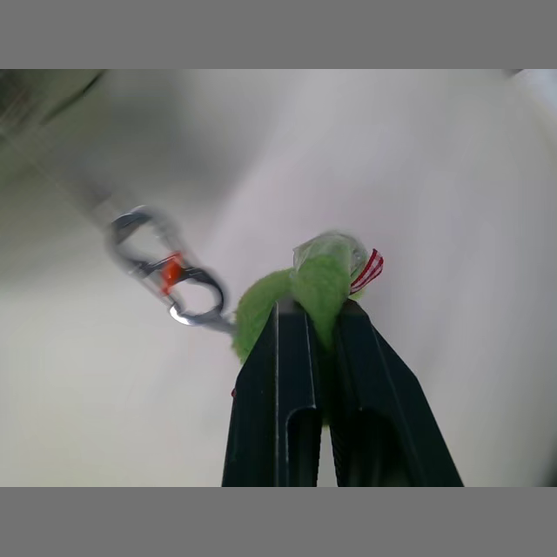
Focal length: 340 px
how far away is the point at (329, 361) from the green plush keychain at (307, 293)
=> 15 millimeters
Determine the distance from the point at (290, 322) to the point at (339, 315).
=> 11 millimeters
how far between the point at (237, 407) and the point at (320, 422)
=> 15 millimeters
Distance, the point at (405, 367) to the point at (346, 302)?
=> 19 millimeters
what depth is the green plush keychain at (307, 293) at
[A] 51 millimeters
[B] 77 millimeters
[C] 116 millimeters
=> [B] 77 millimeters
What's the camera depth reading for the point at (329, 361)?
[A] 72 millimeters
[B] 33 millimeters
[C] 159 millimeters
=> [A] 72 millimeters
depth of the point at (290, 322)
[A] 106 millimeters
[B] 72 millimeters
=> [B] 72 millimeters
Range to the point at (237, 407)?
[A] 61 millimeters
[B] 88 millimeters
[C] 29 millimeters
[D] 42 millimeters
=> [A] 61 millimeters
